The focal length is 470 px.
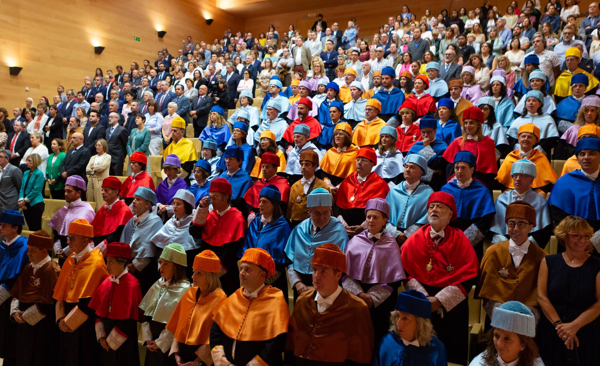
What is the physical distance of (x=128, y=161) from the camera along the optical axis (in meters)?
9.54

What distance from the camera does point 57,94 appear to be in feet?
44.8

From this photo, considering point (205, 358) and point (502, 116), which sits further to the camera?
point (502, 116)

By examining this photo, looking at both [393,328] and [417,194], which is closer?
[393,328]

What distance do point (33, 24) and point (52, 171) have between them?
7526mm

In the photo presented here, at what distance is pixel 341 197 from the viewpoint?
4800 millimetres

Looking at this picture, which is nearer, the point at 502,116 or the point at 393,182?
the point at 393,182

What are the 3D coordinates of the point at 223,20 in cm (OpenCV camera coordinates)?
(-336, -708, 2051)

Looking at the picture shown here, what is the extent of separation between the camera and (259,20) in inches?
810

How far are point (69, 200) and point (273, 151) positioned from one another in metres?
2.56

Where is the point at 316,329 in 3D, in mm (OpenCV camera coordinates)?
(106, 930, 2913)

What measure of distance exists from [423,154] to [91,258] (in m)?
3.80

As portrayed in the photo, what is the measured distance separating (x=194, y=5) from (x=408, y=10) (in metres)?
9.51

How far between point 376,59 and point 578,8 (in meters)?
5.50

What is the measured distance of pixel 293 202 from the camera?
501 centimetres

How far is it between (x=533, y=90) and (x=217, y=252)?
14.5ft

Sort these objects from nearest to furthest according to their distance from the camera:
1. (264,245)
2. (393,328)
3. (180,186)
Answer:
(393,328), (264,245), (180,186)

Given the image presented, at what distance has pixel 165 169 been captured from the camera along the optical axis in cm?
602

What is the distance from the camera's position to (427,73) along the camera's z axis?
823 centimetres

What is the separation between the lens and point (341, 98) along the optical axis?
28.8 ft

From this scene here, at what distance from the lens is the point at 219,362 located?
3.02 meters

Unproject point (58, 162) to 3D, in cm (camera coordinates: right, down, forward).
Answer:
(-439, -38, 831)

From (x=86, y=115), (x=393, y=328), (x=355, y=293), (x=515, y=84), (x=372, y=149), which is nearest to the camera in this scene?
(x=393, y=328)
